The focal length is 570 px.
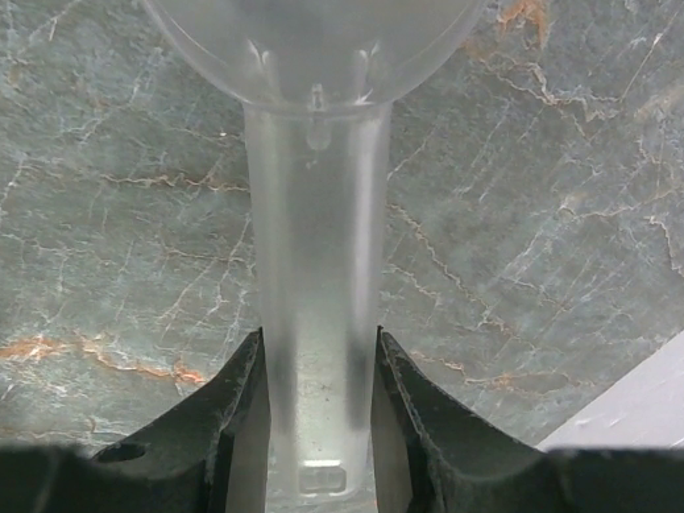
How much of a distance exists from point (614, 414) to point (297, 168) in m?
0.314

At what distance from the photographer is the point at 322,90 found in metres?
0.132

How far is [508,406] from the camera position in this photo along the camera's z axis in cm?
30.3

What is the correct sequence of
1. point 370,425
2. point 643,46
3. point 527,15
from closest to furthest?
point 370,425
point 527,15
point 643,46

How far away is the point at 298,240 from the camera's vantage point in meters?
0.129

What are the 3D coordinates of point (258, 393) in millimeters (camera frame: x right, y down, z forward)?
(-16, 26, 108)

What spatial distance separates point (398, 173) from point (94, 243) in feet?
0.284

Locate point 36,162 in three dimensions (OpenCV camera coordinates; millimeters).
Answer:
(-68, -21, 125)

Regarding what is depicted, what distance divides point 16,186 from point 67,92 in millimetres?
25

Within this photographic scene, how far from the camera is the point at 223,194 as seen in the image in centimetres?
15.0

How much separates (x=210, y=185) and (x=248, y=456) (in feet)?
0.255

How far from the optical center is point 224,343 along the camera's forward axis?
7.26 inches

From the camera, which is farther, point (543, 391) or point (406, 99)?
point (543, 391)

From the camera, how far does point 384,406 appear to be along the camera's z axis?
105 millimetres

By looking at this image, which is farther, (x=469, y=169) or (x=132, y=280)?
(x=469, y=169)

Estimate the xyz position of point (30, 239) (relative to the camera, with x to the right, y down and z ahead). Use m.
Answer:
(-0.075, -0.004, 0.135)

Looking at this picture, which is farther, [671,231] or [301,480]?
[671,231]

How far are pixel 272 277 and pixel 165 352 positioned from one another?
0.214ft

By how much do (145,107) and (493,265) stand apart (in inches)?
5.56

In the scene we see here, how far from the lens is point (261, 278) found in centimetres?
13.3

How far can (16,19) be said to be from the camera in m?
0.108

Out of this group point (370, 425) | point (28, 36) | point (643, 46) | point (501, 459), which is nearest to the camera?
point (501, 459)

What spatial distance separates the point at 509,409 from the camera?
0.305m
